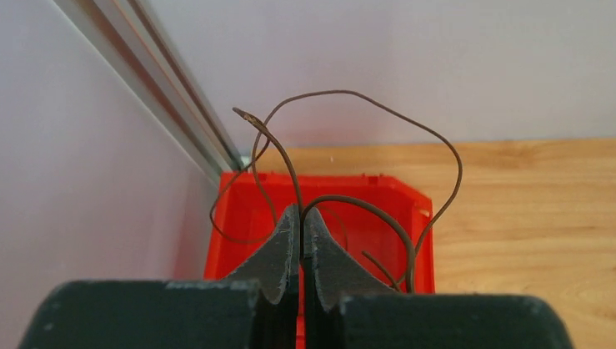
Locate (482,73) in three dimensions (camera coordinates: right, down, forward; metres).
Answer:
(0.130, -0.076, 0.269)

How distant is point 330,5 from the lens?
0.211 meters

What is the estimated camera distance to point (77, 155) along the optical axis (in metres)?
0.191

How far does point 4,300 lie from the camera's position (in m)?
0.147

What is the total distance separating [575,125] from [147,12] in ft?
1.240

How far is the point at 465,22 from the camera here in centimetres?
22.3

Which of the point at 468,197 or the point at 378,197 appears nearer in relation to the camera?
the point at 378,197

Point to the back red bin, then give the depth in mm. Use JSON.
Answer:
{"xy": [363, 197], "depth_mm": 296}

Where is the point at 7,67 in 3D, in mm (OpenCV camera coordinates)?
(-128, -45, 150)

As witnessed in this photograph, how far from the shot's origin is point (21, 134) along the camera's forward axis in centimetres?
15.6

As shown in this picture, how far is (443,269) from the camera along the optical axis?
33.0cm

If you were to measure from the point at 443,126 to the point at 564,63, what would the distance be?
10.8cm

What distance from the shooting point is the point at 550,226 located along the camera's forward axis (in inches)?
13.23

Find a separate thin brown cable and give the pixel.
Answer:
[363,96]

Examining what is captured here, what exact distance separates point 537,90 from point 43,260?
350mm

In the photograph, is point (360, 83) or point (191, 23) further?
point (360, 83)

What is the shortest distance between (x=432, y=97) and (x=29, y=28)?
0.879 ft

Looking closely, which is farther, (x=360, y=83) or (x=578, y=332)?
(x=578, y=332)

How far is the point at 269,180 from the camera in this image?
29.5 cm
